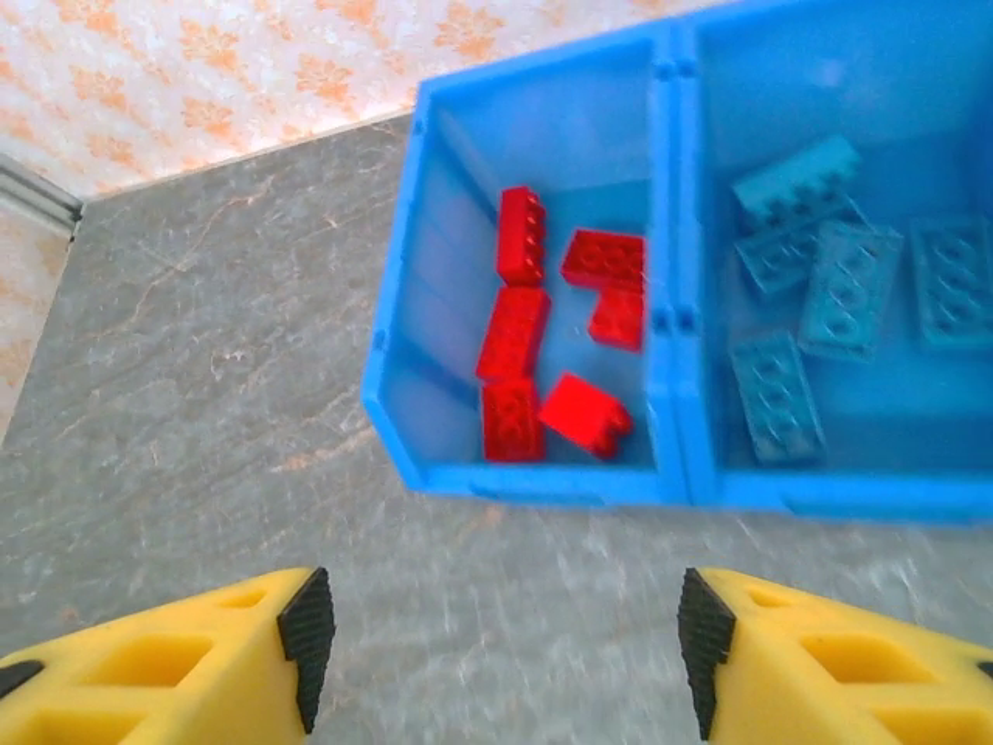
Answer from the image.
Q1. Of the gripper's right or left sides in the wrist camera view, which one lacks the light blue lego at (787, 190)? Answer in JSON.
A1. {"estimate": "left"}

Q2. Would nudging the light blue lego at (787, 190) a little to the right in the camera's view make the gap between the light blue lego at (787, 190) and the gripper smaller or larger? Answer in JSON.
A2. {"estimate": "larger"}

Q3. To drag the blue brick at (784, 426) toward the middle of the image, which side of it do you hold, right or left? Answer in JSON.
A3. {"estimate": "left"}

